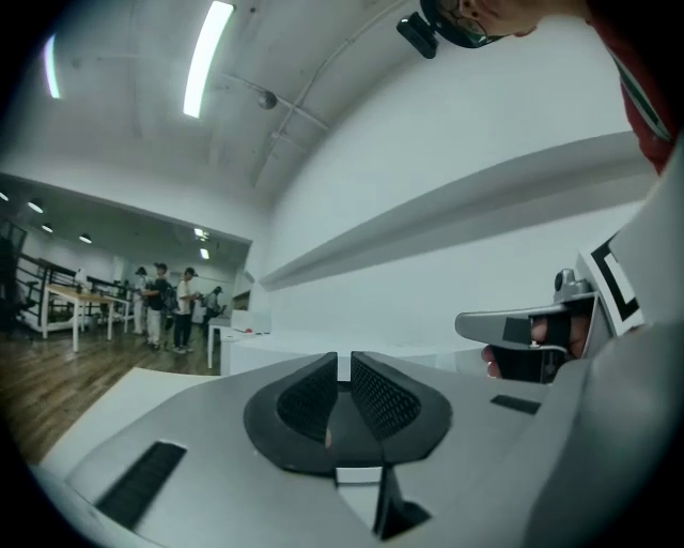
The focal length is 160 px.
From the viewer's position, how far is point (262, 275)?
81.21 inches

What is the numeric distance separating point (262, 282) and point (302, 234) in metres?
1.317

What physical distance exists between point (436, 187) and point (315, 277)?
102.9 cm

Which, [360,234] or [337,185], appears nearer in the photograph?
[360,234]

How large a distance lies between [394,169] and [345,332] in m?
0.891

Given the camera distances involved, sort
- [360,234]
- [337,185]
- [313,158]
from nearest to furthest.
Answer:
[360,234]
[337,185]
[313,158]

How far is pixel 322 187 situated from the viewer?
46.92 inches

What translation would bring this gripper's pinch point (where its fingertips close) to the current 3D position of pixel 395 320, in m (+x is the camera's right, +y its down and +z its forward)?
(0.229, 0.161, 0.586)

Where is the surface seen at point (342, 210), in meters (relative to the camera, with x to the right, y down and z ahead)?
(-0.006, -0.363, 0.894)

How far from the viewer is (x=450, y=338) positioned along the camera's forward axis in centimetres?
50.6

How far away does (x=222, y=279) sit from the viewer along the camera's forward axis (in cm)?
414.7

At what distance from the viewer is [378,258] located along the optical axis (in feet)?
2.753

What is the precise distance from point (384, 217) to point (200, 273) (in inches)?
205.78

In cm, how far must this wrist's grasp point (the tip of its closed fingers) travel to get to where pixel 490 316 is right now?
13.2

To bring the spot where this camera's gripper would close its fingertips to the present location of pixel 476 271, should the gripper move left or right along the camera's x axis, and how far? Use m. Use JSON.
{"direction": "right", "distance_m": 0.466}

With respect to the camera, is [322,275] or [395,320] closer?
[395,320]

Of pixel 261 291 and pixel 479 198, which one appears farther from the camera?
pixel 261 291

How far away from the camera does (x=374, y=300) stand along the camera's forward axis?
0.812 metres

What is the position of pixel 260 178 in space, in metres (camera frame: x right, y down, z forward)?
(-1.359, -1.553, 2.248)

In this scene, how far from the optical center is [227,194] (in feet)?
6.982

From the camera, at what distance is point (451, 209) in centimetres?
57.7

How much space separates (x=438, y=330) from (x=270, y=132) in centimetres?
265.2

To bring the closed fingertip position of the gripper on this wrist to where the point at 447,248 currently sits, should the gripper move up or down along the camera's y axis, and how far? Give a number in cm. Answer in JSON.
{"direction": "up", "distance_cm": 15.1}

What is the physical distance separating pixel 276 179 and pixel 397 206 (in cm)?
248.0

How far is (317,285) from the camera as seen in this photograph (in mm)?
1242

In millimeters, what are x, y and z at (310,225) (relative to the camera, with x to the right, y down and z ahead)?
(-251, -364, 1186)

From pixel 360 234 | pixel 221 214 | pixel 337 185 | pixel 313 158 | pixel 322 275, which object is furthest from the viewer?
pixel 221 214
